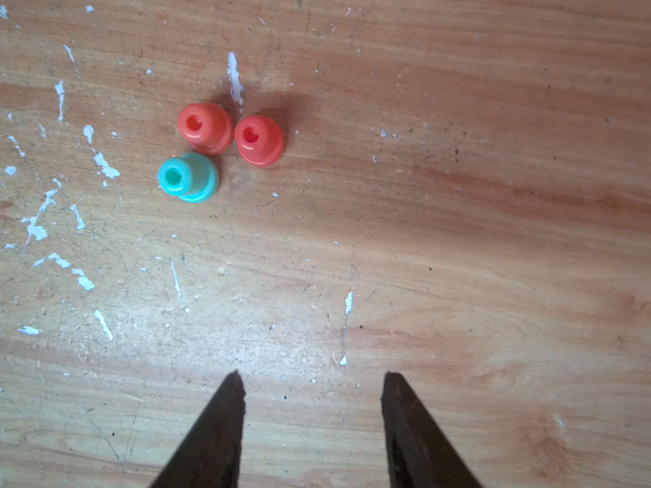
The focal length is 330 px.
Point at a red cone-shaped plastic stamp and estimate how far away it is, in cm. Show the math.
Position in the image: (205, 127)
Opposite edges: (187, 105), (225, 148)
Apparent size = √((225 − 187)² + (148 − 105)²) = 57 px
Physical size ≈ 2.9 cm
Distance = focal length × physical size ÷ apparent size = 330 × 2.9 ÷ 57 = 16.8 cm
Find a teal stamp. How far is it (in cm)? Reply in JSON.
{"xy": [188, 177], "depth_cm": 16.0}
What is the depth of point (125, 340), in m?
0.199
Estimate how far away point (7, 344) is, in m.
0.199
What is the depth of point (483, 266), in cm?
19.6
